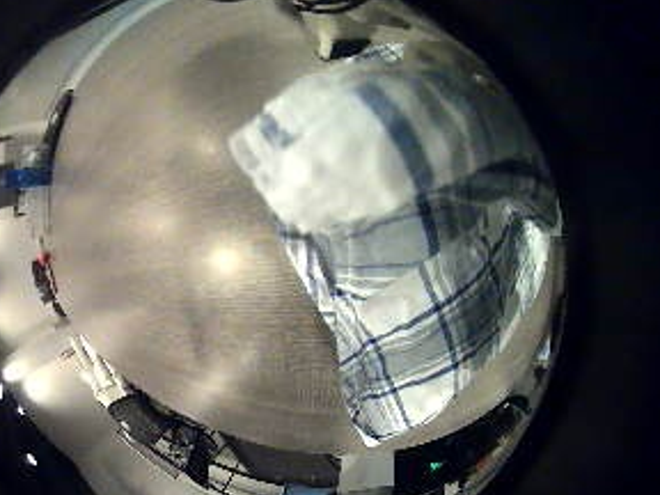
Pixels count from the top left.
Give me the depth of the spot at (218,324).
93 mm

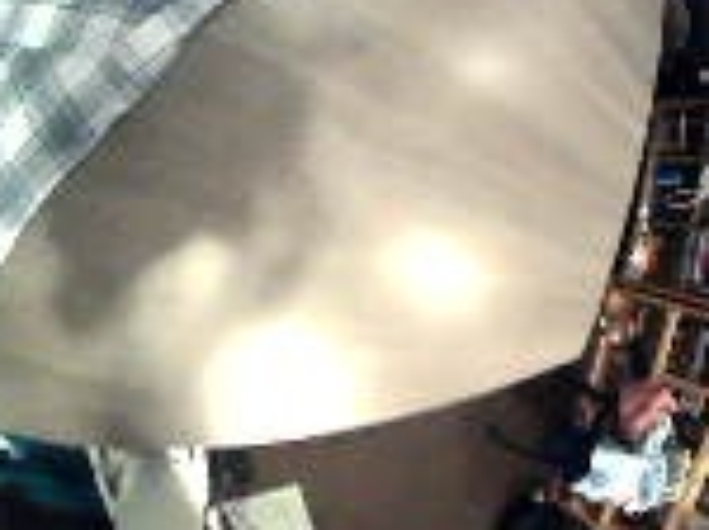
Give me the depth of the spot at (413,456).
1361 mm

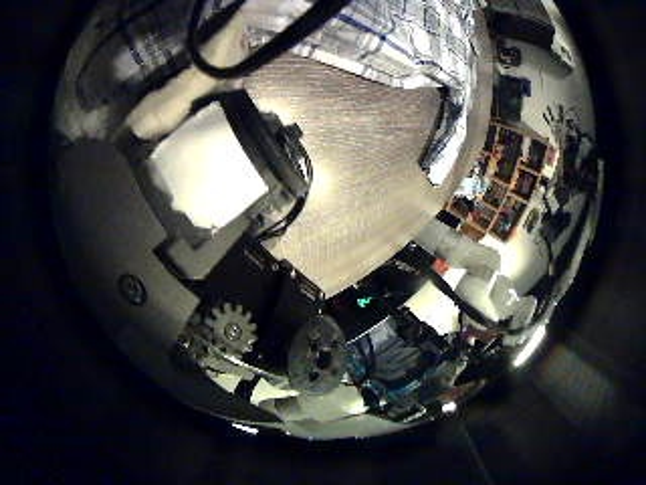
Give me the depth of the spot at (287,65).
65 mm

